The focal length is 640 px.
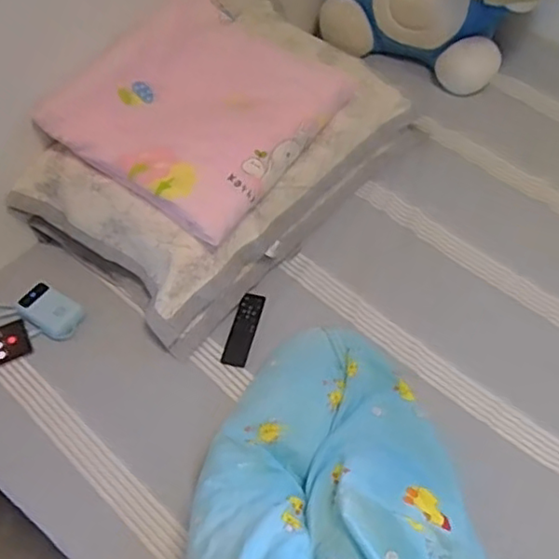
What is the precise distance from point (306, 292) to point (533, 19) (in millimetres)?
733

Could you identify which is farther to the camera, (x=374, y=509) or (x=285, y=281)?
(x=285, y=281)

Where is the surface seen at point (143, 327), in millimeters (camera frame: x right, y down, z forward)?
(-223, 79, 1052)

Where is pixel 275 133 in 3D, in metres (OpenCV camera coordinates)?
(-0.007, -0.233, 1.015)

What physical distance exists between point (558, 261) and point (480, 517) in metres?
0.503

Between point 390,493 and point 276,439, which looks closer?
point 390,493

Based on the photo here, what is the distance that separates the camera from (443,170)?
1208 mm

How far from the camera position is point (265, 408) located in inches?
34.53

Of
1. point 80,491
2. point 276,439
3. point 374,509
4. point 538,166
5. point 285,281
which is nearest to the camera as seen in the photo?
point 374,509

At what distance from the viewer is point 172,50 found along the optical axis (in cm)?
105.3

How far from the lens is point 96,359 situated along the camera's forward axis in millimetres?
1037

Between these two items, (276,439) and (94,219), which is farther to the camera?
(94,219)

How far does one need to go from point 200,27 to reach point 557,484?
92.0cm

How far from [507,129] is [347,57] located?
416mm

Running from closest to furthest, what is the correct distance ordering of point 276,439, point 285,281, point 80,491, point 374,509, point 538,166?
point 374,509, point 276,439, point 80,491, point 285,281, point 538,166

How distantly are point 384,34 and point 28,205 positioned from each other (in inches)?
31.75

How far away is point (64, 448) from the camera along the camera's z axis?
99.0 centimetres

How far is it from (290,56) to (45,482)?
2.608 ft

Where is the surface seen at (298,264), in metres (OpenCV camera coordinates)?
(0.034, -0.027, 1.131)

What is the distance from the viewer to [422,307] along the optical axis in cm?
113.8

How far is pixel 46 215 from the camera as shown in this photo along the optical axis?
3.472ft

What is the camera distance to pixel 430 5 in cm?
125.9

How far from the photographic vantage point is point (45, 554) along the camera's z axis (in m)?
1.231
